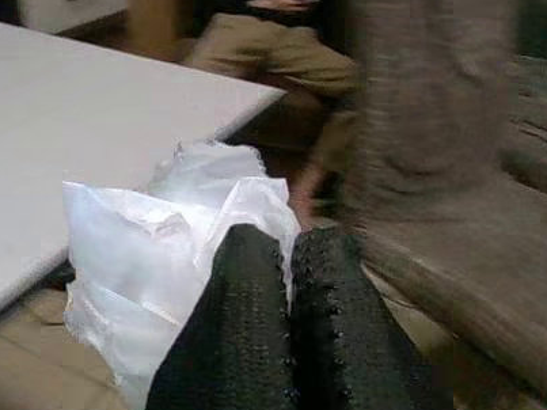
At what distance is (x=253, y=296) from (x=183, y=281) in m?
0.033

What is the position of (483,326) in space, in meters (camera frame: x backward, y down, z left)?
(-0.696, 0.150, -0.258)

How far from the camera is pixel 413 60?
82.9cm

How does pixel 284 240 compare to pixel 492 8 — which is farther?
pixel 492 8

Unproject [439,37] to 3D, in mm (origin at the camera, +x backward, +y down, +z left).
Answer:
(-847, -252, -248)

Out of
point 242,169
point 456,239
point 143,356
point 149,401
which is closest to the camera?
point 149,401

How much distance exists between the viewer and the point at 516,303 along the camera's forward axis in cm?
71.3

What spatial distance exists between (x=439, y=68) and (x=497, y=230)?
0.259 metres

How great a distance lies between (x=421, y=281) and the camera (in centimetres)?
76.6

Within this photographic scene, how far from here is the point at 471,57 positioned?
0.883 meters

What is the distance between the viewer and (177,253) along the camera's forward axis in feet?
0.343

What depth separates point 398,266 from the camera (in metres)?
0.794

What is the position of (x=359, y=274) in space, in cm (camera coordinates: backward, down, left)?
(-8.3, 1.1, -1.3)

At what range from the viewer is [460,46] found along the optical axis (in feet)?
2.854

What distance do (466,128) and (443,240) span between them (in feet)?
0.671

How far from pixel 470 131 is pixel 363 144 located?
0.208 metres

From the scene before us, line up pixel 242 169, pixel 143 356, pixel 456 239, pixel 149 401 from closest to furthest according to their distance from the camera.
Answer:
pixel 149 401, pixel 143 356, pixel 242 169, pixel 456 239

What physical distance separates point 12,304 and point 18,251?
43 mm

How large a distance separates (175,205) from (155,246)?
0.043 ft

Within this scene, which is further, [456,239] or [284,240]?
[456,239]

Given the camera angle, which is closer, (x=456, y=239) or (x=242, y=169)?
(x=242, y=169)

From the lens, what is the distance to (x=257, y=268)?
81mm

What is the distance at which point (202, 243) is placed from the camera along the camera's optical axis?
10.7cm
